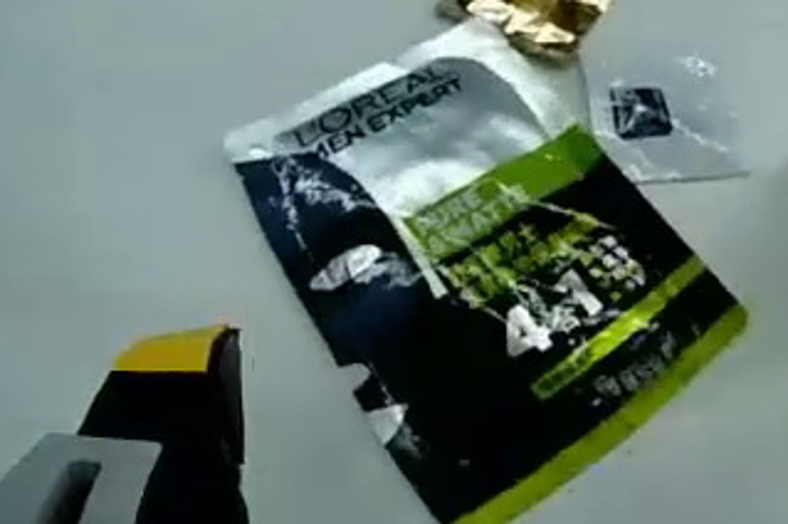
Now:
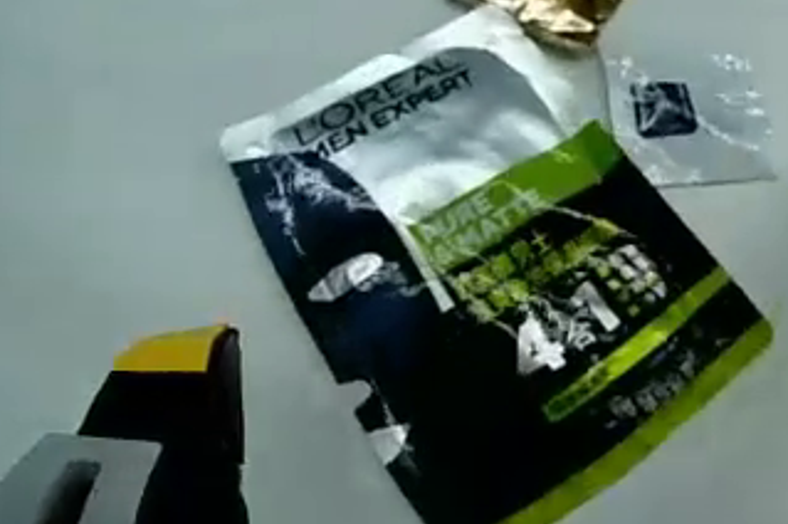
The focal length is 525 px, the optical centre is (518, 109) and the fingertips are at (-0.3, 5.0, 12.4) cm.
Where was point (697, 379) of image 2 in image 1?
[677, 360]
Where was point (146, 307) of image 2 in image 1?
[148, 304]
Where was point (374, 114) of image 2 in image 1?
[370, 119]
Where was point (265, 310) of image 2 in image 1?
[268, 298]
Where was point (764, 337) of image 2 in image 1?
[739, 321]
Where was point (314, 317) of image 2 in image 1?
[316, 304]
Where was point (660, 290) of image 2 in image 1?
[640, 278]
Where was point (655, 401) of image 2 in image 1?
[637, 381]
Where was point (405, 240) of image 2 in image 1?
[401, 232]
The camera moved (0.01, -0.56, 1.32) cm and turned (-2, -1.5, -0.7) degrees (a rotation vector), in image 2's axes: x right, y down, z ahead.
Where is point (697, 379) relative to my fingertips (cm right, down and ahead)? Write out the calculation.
Match in image 1: (677, 360)
Lens distortion: too large to triangulate
Depth ≈ 13.5 cm
Right of the camera ≈ 5.3 cm
Down from the camera ≈ 8.0 cm
From the fingertips = (right, down, depth) - fingertips = (5.3, 8.0, 13.5) - (-0.3, 5.0, 12.4) = (5.6, 3.0, 1.1) cm
Would closing now pinch that exact spot? no
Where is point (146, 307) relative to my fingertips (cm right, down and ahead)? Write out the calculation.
Match in image 1: (148, 304)
Lens distortion: too large to triangulate
Depth ≈ 13.0 cm
Right of the camera ≈ -12.1 cm
Down from the camera ≈ 6.5 cm
From the fingertips = (right, down, depth) - fingertips = (-12.1, 6.5, 13.0) - (-0.3, 5.0, 12.4) = (-11.8, 1.5, 0.6) cm
Would closing now pinch that exact spot? no
